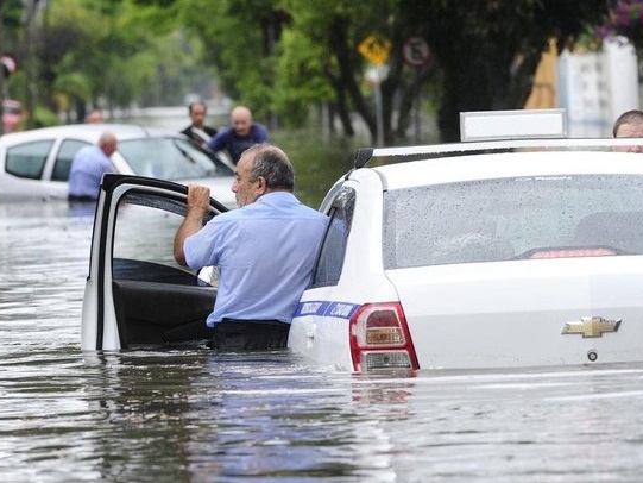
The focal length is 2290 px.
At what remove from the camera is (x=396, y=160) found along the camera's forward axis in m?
32.1

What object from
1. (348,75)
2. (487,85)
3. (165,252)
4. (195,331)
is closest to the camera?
(195,331)

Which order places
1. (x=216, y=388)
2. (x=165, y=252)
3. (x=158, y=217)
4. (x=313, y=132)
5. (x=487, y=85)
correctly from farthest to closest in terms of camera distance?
1. (x=313, y=132)
2. (x=487, y=85)
3. (x=158, y=217)
4. (x=165, y=252)
5. (x=216, y=388)

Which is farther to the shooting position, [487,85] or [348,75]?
[348,75]

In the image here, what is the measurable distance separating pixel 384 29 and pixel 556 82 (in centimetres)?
3141

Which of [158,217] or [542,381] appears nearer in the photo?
[542,381]

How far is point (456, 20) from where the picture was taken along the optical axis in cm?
3669

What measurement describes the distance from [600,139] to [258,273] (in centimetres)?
158

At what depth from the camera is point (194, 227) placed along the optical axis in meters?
10.0

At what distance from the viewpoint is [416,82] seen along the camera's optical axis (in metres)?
49.3

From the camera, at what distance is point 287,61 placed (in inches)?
2069

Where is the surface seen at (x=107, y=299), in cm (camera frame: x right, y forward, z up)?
(-99, 1058, -27)

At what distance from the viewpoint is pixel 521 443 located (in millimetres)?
7427

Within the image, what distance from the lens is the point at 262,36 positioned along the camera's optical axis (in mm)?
67983

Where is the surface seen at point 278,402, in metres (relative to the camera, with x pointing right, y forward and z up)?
(-0.16, 8.71, -0.61)

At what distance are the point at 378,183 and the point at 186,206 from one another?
1713 millimetres

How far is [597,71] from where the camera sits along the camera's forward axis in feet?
219

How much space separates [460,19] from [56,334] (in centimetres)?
2404

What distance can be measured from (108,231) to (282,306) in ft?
3.19

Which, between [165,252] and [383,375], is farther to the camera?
[165,252]

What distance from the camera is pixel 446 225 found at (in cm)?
839

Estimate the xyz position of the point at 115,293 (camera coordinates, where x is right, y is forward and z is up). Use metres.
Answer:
(-0.96, 10.67, -0.24)

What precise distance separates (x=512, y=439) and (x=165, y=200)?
3257 mm
